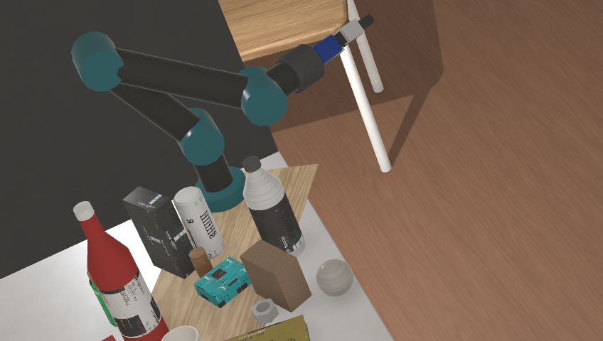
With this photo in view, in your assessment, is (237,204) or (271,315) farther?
(237,204)

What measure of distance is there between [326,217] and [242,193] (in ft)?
3.419

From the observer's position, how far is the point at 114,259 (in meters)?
2.524

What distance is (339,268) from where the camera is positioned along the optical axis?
2558 mm

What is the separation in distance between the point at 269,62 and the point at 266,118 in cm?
193.0

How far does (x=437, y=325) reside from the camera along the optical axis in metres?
3.465

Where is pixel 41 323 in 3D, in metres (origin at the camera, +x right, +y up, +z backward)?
(-0.471, -0.278, -2.792)

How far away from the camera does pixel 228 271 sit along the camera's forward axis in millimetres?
2696

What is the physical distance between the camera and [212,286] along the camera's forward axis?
267.5 centimetres

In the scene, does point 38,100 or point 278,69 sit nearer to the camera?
point 278,69

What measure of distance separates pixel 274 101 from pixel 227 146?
0.439 meters

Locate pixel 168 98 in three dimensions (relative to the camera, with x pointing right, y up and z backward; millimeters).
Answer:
(-240, 130, -2774)

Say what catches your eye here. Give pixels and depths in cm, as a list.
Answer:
- ball (334, 277): 255.2 cm
- box (276, 275): 254.8 cm

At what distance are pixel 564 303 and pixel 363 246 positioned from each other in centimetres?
58.4

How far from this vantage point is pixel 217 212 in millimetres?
2889

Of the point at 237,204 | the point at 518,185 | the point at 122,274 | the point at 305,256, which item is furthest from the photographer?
the point at 518,185

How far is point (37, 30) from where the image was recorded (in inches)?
112.68

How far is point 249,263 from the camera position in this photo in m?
2.605
